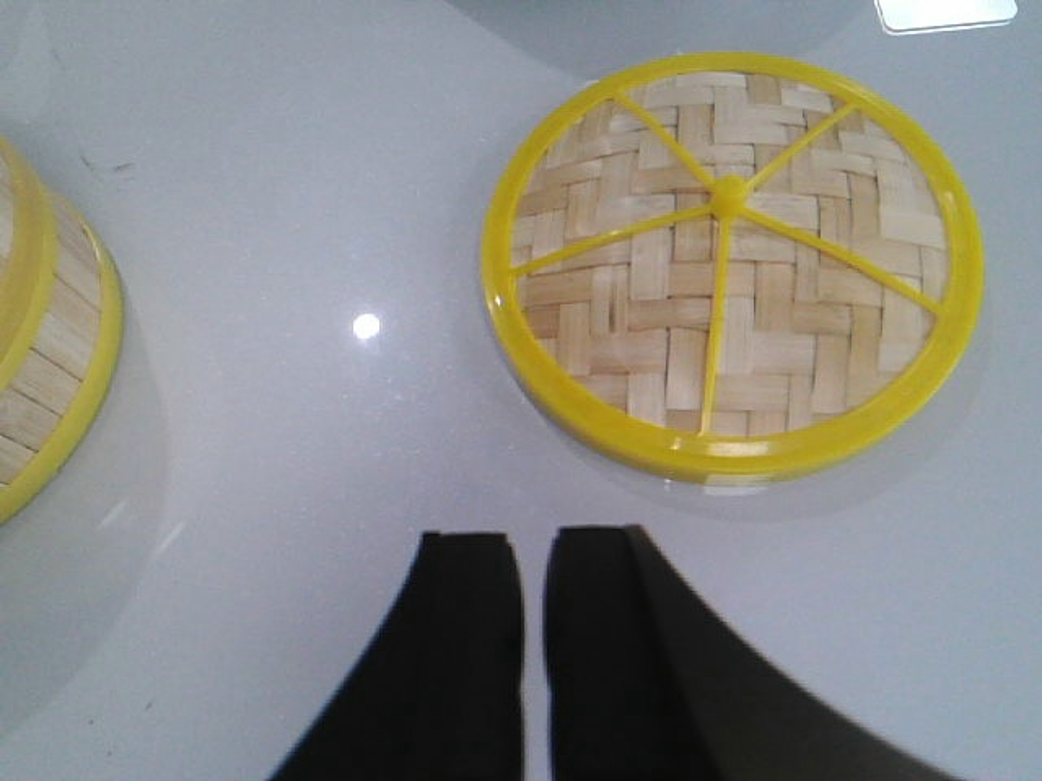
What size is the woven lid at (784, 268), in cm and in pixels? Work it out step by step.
True size ≈ 21.5 cm
Endpoints: (484, 268), (980, 268)
Size in pixels = 980 - 484 = 496 px
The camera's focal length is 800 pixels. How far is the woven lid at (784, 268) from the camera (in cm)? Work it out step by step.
Depth = focal length × true size / size in pixels = 800 × 21.5 / 496 = 34.7 cm
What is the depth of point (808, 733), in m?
0.069
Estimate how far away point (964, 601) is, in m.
0.309
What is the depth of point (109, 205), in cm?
43.6
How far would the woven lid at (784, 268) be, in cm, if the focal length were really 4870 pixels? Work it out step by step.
Depth = focal length × true size / size in pixels = 4870 × 21.5 / 496 = 211.1 cm
